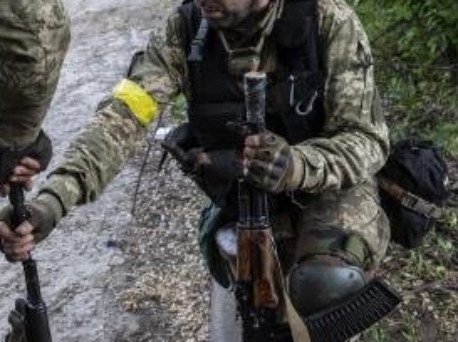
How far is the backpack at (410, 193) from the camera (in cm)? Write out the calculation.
Edge pixels: (412, 137), (412, 249)
True size ≈ 39.8 cm
Size in pixels = 249 − 137 = 112 px
Focal length ≈ 930 px
Distance from the camera = focal length × true size ÷ size in pixels = 930 × 39.8 ÷ 112 = 330.5 cm
